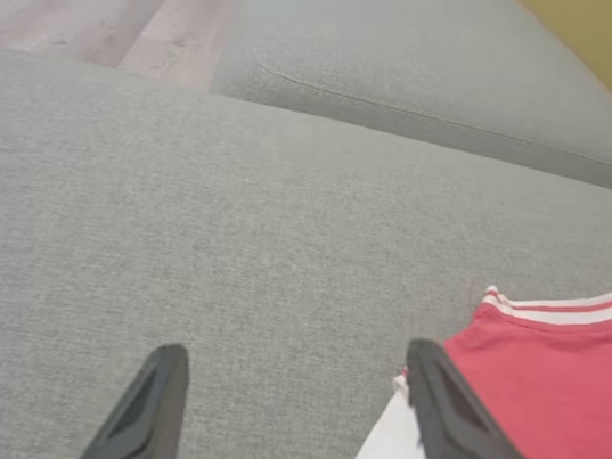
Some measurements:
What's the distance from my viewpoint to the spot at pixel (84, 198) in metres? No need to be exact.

0.28 metres

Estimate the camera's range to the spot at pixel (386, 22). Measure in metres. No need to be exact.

0.73 metres

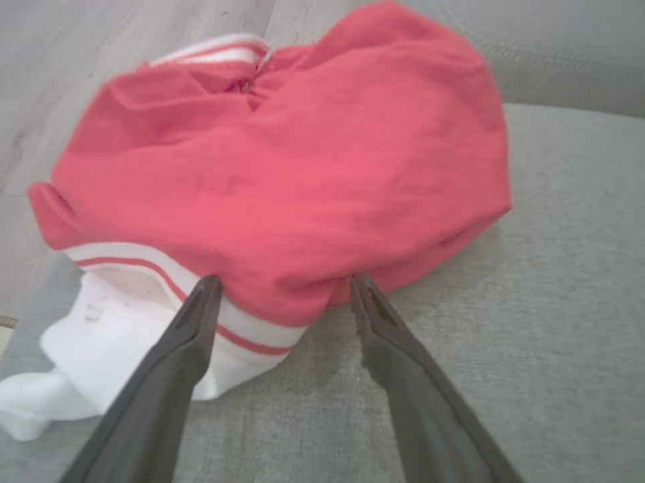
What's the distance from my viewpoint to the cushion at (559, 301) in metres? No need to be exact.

0.14 metres

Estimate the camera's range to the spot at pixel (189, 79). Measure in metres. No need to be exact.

0.14 metres

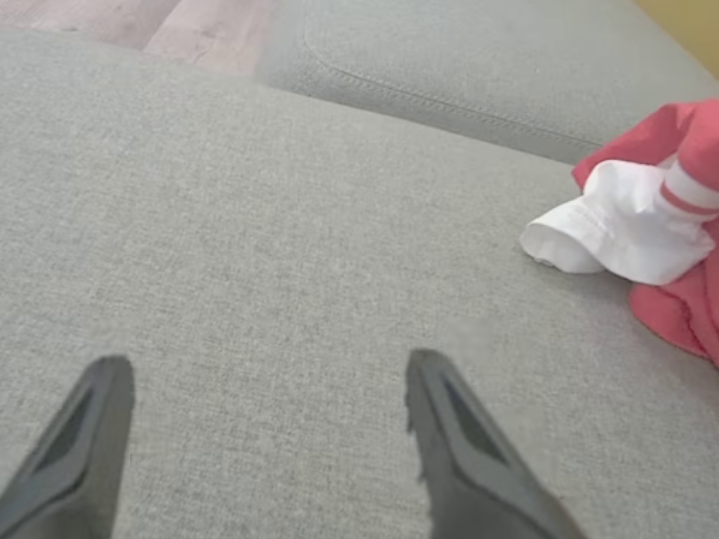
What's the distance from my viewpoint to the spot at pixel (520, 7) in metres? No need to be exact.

0.82 metres

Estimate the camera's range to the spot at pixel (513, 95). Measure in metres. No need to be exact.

0.67 metres

